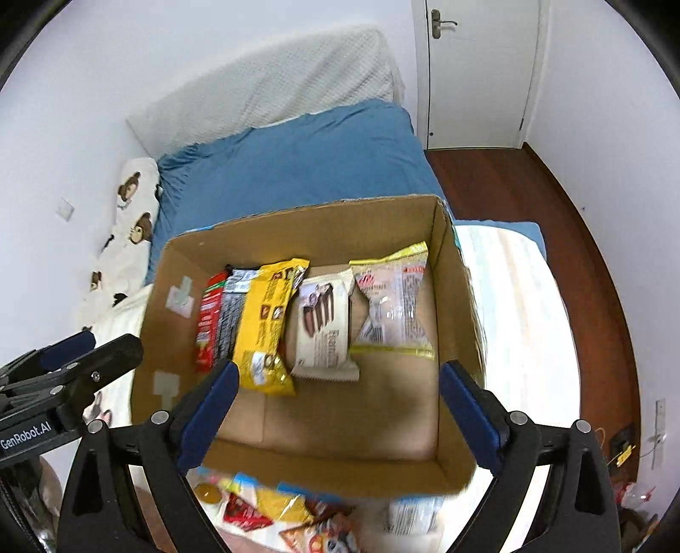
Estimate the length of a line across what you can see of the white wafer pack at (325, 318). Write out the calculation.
Actual size ≈ 11.1 cm
Endpoints: (325, 275), (325, 379)
Size in pixels = 379 - 275 = 104 px
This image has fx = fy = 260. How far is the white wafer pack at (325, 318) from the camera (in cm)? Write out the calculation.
Depth = focal length * actual size / size in pixels = 260 * 11.1 / 104 = 27.8 cm
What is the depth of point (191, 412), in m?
0.069
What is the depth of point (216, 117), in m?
1.081
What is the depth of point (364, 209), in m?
0.236
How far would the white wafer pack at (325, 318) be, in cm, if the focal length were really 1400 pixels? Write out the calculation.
Depth = focal length * actual size / size in pixels = 1400 * 11.1 / 104 = 149.4 cm
